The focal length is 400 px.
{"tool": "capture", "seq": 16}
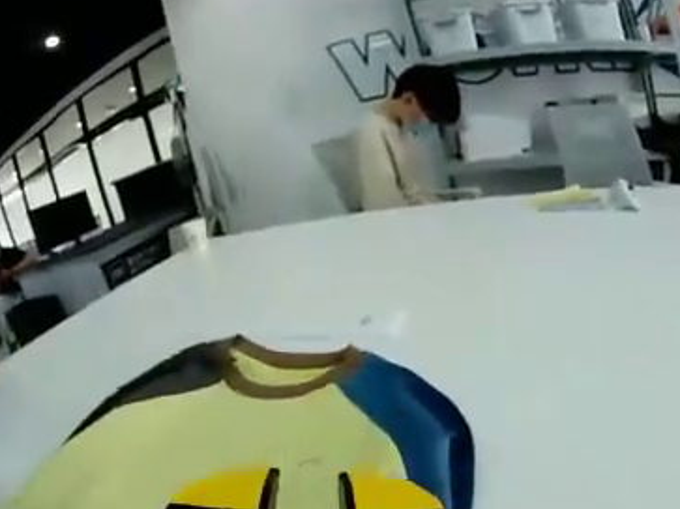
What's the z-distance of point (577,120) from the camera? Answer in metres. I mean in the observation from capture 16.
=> 1.32
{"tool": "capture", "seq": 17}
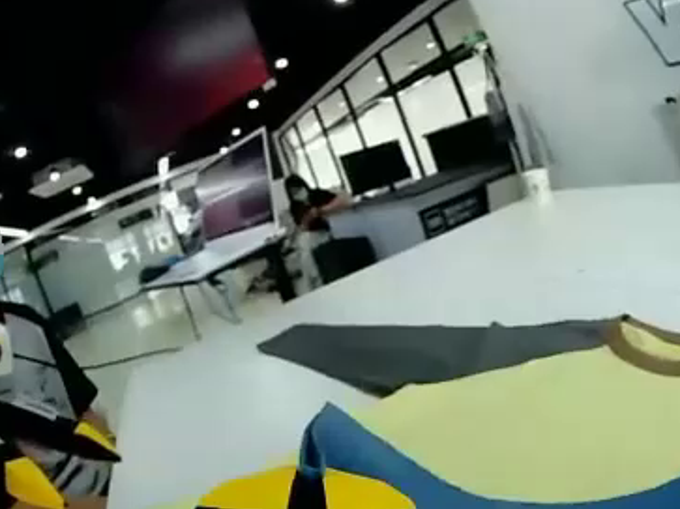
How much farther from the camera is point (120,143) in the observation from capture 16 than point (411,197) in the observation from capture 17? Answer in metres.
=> 1.26
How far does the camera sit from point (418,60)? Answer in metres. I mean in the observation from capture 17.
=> 3.99
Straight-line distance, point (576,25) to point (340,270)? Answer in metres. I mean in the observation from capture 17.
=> 2.52
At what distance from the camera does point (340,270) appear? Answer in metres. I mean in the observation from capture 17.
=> 3.04
